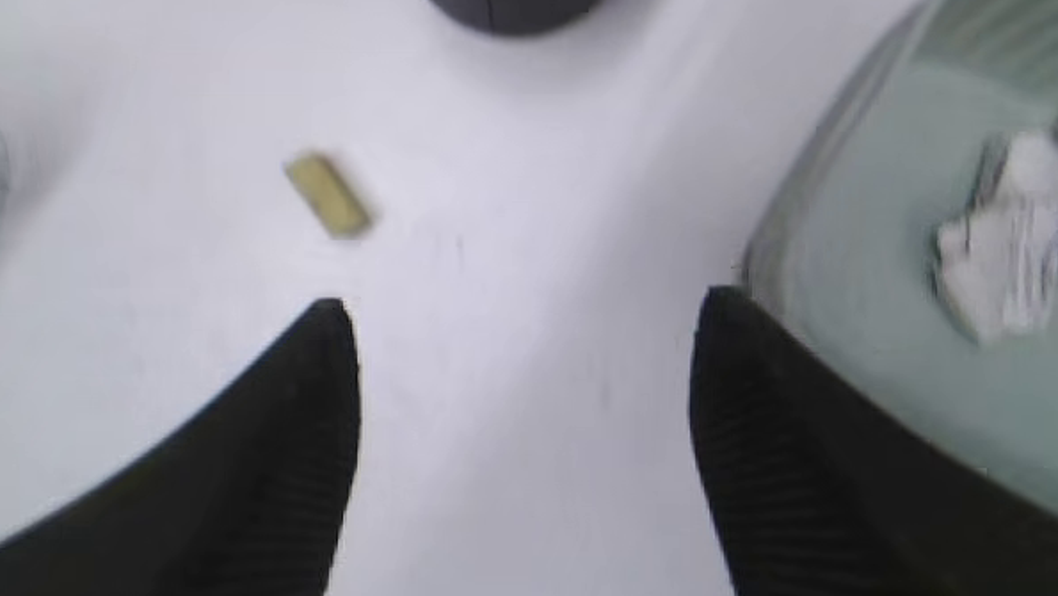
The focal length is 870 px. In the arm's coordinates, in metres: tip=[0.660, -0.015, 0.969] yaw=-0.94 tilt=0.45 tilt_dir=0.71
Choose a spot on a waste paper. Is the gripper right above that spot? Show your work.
Waste paper: at (1010, 244)
Going straight down, the gripper lands at: (538, 258)
Offset right in the image ~ 0.159 m
Offset up in the image ~ 0.005 m
Image right, in the arm's axes = (cos(yaw), sin(yaw)) = (cos(-0.94), sin(-0.94)) = (0.590, -0.808)
Image up, in the arm's axes = (-sin(yaw), cos(yaw)) = (0.808, 0.590)
Move = offset right * image right + offset up * image up = 0.159 * (0.590, -0.808) + 0.005 * (0.808, 0.590) = (0.098, -0.126) m
Target = tip + move = (0.660, -0.015) + (0.098, -0.126) = (0.758, -0.141) m
Length of the move = sqrt(0.098**2 + (-0.126)**2) = 0.160 m
Lined up (within 0.02 m)? 0.160 >= 0.02, so no
